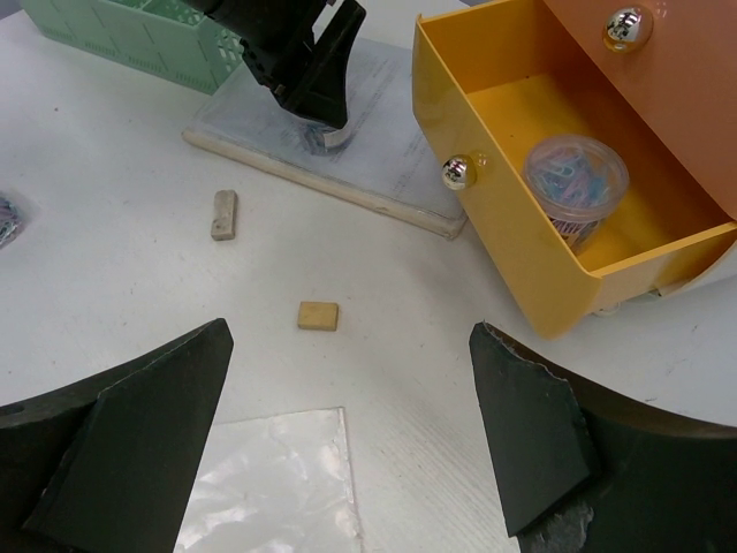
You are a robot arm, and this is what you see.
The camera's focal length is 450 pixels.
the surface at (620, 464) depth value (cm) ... 6.4
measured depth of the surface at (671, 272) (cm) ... 24.4
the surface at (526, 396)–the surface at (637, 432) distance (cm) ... 3.8
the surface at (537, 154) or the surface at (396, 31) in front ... surface at (537, 154)
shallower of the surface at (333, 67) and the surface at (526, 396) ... surface at (526, 396)
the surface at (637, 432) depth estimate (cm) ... 6.3
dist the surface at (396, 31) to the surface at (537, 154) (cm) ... 39.7
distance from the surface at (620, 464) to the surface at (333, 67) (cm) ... 38.4
